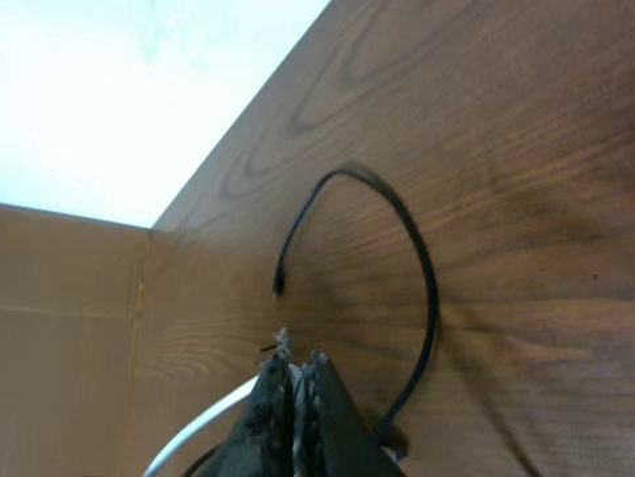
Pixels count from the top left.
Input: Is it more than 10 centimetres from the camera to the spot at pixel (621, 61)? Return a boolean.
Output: true
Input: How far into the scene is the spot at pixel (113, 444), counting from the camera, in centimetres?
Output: 88.2 centimetres
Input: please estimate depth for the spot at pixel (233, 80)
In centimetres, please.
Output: 53.3 centimetres
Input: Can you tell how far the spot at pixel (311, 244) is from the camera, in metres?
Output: 0.379 metres
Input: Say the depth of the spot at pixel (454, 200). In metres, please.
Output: 0.254 metres
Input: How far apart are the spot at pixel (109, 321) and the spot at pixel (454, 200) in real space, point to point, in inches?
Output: 35.7 inches
